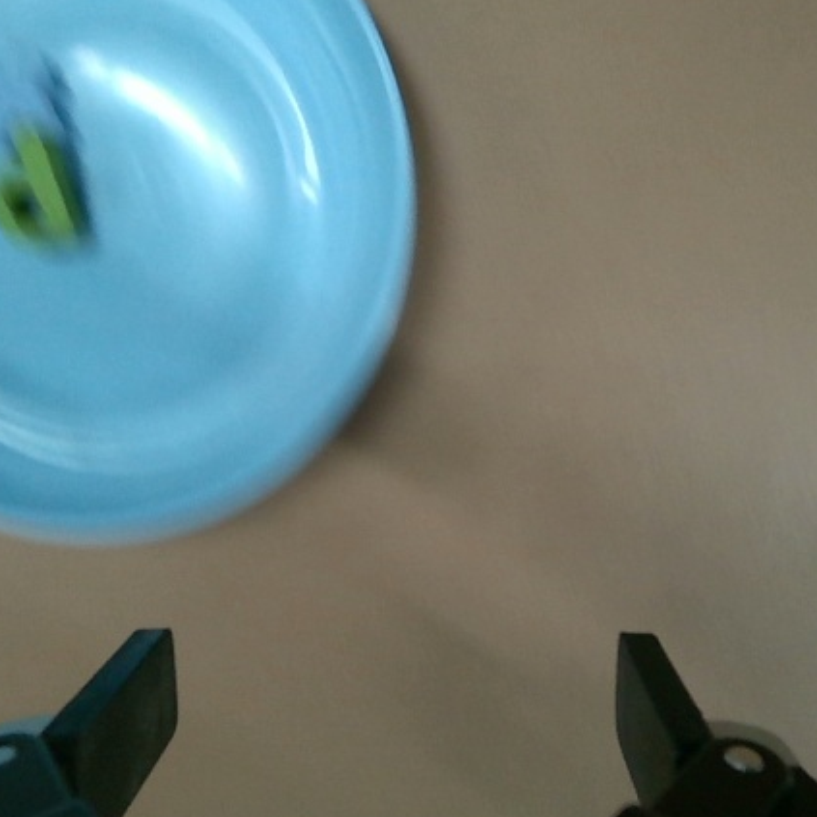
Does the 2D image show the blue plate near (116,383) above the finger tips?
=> Yes
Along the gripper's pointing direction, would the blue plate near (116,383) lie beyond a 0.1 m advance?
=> No
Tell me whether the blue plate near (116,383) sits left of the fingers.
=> Yes
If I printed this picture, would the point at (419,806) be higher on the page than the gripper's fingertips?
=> No
